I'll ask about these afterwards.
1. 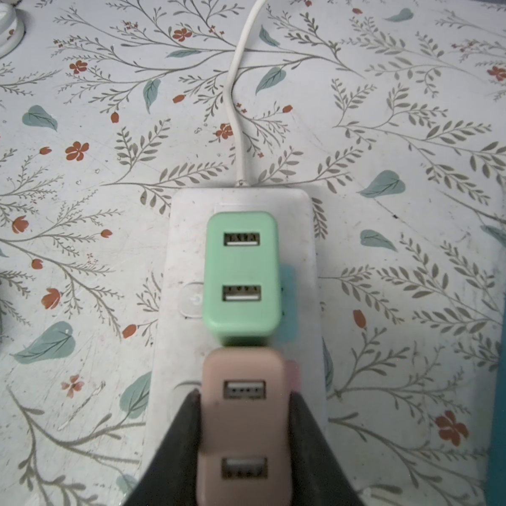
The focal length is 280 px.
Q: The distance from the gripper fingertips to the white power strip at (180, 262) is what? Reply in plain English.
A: Straight-line range from the fingertips to the white power strip at (180, 262): 7.3 centimetres.
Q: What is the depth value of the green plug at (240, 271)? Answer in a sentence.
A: The camera sees the green plug at (240, 271) at a depth of 9.4 centimetres.
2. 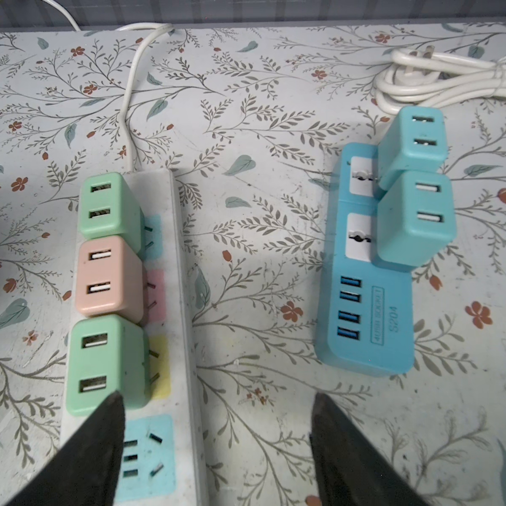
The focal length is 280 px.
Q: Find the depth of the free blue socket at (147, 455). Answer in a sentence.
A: The camera is separated from the free blue socket at (147, 455) by 15.4 centimetres.
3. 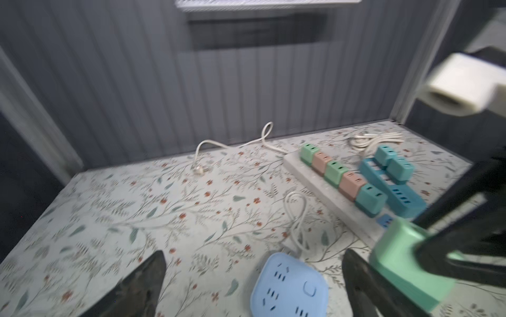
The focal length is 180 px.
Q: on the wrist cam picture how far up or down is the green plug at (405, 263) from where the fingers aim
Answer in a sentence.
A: The vertical component of the green plug at (405, 263)'s offset from the gripper axis, in the wrist image, is 3.1 centimetres down.
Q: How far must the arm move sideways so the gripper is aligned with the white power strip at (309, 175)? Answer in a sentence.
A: Taken left-right from the claw, the white power strip at (309, 175) is located 14.2 centimetres to the right.
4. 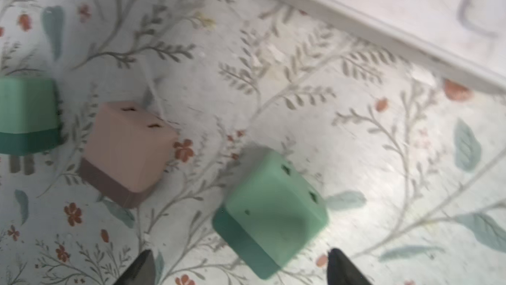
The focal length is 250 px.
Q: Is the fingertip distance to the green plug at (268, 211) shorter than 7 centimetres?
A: Yes.
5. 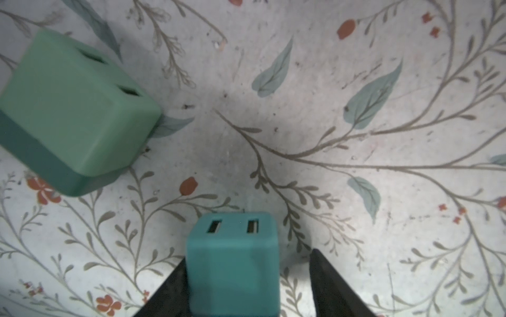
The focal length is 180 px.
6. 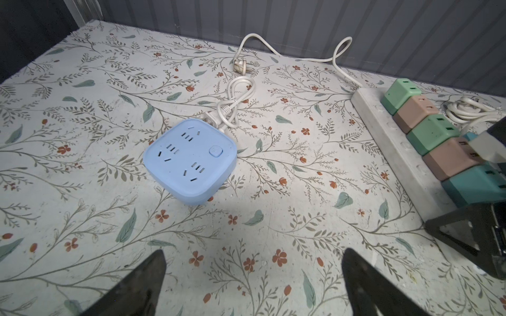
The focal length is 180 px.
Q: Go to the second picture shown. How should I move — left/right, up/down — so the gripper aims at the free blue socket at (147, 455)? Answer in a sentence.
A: To center the free blue socket at (147, 455) on the tool axis, the gripper moves 3.6 centimetres to the left and 7.6 centimetres down.
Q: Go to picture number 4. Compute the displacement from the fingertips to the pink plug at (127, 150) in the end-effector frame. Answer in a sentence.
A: Measured from the fingertips in the gripper frame, the pink plug at (127, 150) lies 5.8 centimetres to the left, 1.6 centimetres up and 5.1 centimetres forward.
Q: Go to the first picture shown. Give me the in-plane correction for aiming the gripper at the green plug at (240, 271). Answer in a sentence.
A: Lining up the fingers on the green plug at (240, 271) means moving them 0.0 centimetres to the left and 3.8 centimetres up.
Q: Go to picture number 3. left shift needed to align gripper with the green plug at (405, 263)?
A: No.
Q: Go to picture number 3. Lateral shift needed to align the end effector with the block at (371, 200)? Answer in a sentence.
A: With respect to the gripper tips, the lateral displacement of the block at (371, 200) is 21.9 centimetres to the right.
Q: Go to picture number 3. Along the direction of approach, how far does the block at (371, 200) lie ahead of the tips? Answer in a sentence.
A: The approach-axis offset between the TCP and the block at (371, 200) is 19.5 centimetres.
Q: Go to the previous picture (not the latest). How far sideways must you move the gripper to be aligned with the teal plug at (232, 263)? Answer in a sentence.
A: The TCP must translate sideways to align with the teal plug at (232, 263), by 0.8 centimetres to the left.
